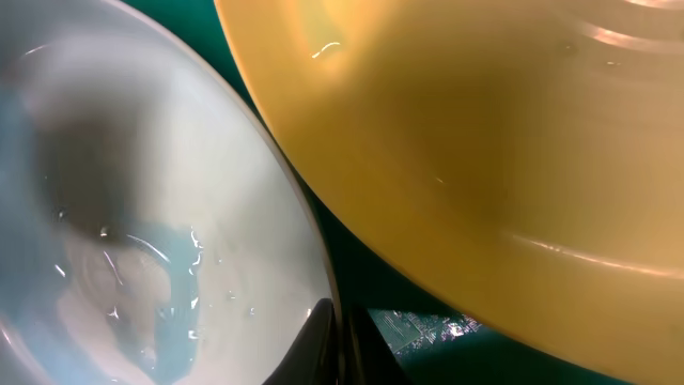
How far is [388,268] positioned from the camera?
0.10m

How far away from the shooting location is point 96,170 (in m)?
0.12

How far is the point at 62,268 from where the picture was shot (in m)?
0.14

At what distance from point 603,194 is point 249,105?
3.62 inches

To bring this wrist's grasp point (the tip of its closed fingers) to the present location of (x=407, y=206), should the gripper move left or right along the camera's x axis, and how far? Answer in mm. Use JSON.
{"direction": "right", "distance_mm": 19}

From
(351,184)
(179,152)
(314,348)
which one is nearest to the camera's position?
(314,348)

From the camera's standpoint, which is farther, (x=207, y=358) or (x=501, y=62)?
(x=207, y=358)

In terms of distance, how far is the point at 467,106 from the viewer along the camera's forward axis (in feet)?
0.27

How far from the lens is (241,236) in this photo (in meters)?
0.11

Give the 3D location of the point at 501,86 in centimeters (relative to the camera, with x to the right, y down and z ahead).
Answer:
(3.7, -2.4, 7.8)

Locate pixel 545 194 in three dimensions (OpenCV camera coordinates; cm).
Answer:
(4.6, 0.1, 7.7)

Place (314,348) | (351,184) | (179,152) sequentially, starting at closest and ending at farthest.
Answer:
(314,348), (351,184), (179,152)

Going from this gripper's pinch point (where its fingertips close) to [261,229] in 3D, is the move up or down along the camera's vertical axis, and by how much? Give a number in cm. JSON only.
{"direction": "up", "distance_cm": 2.3}

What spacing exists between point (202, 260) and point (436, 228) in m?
0.08

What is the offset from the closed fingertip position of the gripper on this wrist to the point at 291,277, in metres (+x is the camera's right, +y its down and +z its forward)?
(-0.015, -0.007, 0.016)

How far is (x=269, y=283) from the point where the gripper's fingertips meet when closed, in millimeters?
30

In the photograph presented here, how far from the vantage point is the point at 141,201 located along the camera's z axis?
0.12m

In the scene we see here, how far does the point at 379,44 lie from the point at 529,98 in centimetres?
3.7

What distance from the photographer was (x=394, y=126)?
0.290ft

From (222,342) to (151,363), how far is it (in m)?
0.04

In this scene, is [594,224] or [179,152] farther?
[179,152]

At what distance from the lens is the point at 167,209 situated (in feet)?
0.40

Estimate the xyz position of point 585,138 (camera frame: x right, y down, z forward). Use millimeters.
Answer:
(54, -12, 76)

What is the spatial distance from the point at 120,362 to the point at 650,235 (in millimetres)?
182

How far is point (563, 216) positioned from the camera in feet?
0.25

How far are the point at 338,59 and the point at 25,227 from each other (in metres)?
0.15

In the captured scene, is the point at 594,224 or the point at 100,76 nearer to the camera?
the point at 594,224
